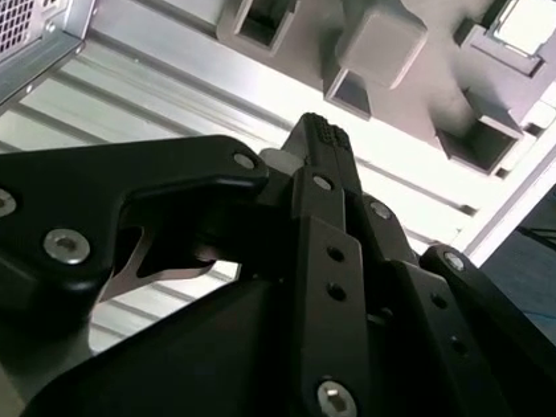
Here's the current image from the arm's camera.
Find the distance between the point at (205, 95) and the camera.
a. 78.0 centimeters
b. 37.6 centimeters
b.
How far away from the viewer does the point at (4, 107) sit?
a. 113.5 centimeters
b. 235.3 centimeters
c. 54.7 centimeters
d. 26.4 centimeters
d.
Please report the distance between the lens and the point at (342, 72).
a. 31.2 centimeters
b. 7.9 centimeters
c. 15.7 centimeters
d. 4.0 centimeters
a.
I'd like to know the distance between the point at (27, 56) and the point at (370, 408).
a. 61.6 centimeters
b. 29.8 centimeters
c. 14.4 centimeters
b.
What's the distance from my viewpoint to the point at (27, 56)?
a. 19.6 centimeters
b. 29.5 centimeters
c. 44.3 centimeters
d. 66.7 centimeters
b.
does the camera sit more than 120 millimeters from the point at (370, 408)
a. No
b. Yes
a.
